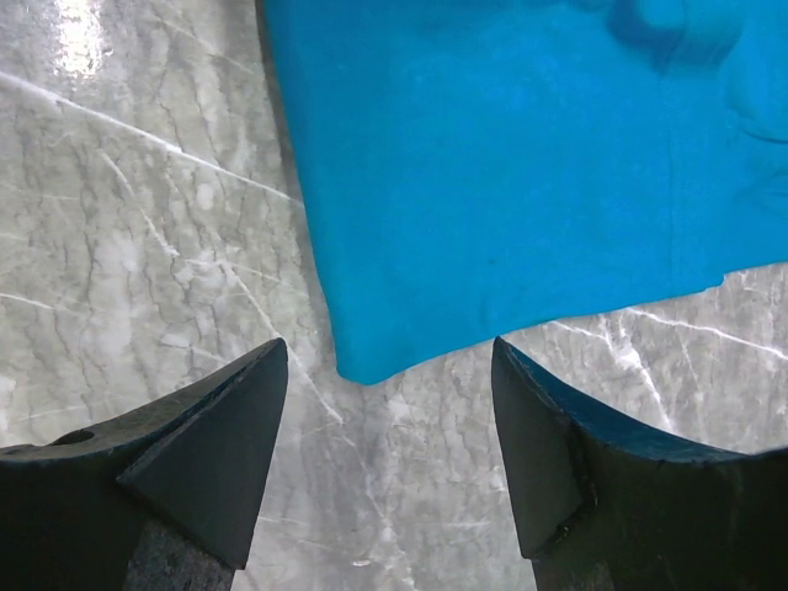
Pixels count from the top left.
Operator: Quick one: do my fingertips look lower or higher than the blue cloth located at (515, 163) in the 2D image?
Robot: Lower
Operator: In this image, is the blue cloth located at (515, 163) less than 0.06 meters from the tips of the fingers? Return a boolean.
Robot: False
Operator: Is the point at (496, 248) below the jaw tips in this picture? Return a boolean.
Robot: False
